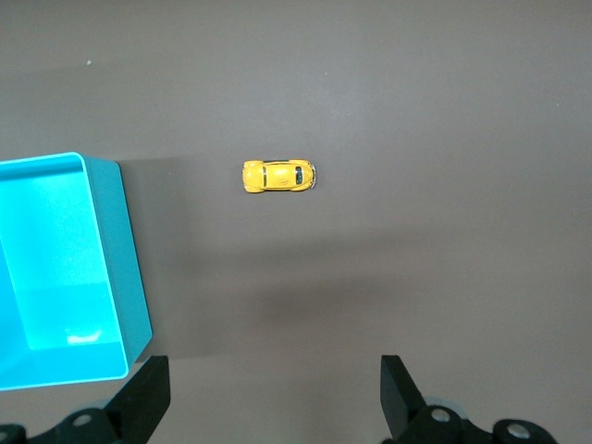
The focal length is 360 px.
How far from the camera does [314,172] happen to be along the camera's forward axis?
0.547 meters

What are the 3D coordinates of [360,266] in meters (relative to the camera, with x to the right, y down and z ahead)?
(0.098, 0.065, 0.572)

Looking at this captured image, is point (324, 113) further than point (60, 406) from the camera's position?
No

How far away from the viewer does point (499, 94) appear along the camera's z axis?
0.520 meters

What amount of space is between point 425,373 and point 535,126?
0.426 metres

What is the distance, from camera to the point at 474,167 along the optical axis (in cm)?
53.9

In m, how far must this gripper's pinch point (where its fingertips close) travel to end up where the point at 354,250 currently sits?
0.417

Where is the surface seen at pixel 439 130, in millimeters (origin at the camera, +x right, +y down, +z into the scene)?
(210, -142, 532)

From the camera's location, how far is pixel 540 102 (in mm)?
519

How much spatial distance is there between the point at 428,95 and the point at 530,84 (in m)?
0.147

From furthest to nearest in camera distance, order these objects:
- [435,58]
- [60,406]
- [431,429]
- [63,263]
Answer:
[60,406] > [63,263] > [435,58] > [431,429]

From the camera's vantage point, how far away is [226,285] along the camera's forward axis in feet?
1.923

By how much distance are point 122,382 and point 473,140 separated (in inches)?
27.70

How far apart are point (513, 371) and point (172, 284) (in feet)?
1.926

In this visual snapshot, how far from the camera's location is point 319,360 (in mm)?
604

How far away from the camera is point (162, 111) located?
0.540 m

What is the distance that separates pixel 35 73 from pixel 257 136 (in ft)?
1.141

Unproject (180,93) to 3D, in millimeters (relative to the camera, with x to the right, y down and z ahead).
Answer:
(-177, -198, 535)

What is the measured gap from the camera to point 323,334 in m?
0.595

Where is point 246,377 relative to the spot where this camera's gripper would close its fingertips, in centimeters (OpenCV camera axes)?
(-8.0, 19.9, 45.0)

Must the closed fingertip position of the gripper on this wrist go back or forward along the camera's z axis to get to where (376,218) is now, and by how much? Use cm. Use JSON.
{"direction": "forward", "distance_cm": 39.4}

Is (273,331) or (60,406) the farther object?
(60,406)

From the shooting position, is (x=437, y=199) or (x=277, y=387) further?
(x=277, y=387)

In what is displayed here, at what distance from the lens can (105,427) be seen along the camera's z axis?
0.101 metres

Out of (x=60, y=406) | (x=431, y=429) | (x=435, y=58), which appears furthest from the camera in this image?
(x=60, y=406)

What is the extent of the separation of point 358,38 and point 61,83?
44.9 cm

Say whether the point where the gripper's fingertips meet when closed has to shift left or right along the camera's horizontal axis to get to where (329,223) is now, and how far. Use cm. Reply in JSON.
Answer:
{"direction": "right", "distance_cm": 5.9}
